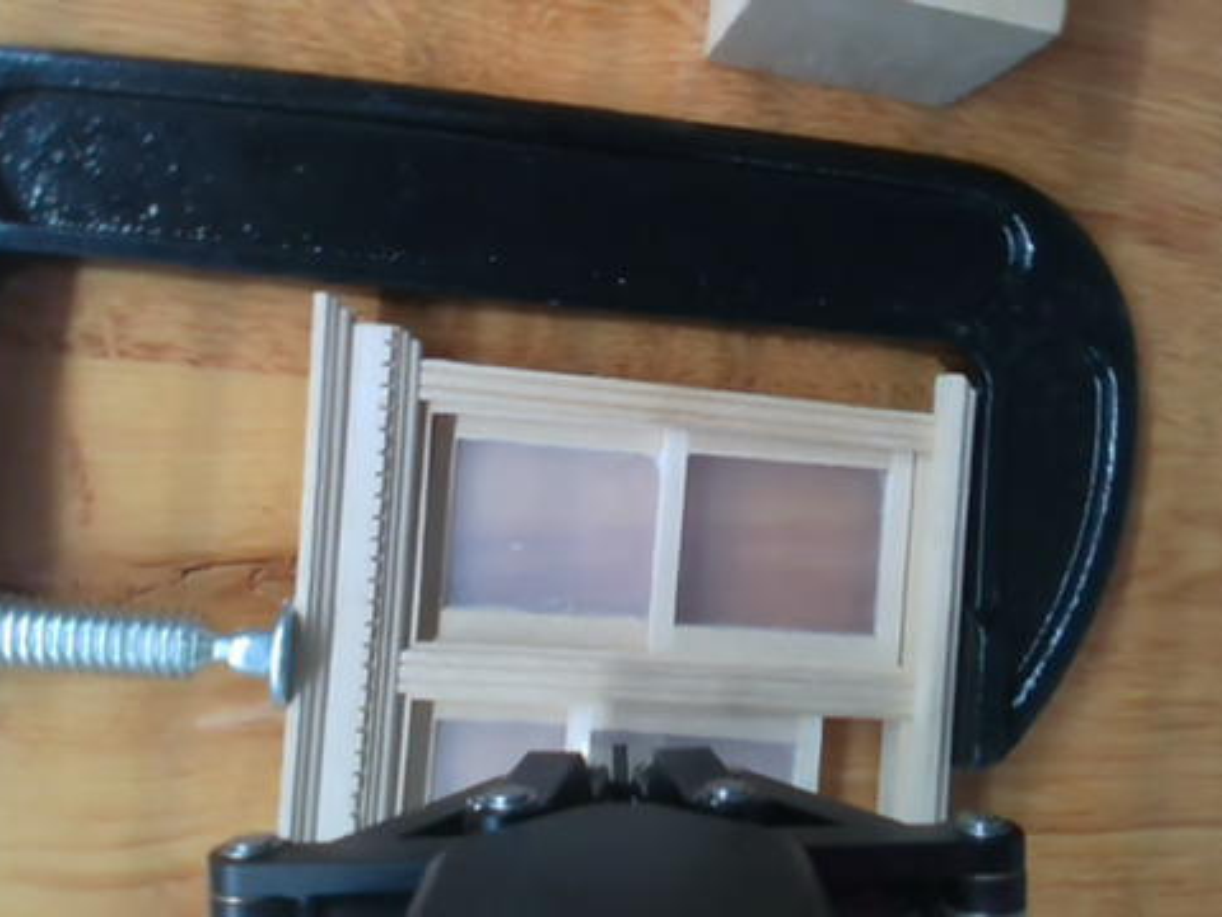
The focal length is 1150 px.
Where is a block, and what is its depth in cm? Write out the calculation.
Location: (902, 49)
Opposite edges: (709, 52), (1032, 52)
Apparent size = 1032 − 709 = 323 px
Real size ≈ 7.0 cm
Distance = focal length × real size ÷ apparent size = 1150 × 7.0 ÷ 323 = 24.9 cm
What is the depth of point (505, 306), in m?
0.266
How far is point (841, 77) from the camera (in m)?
0.266
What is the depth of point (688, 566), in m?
0.270
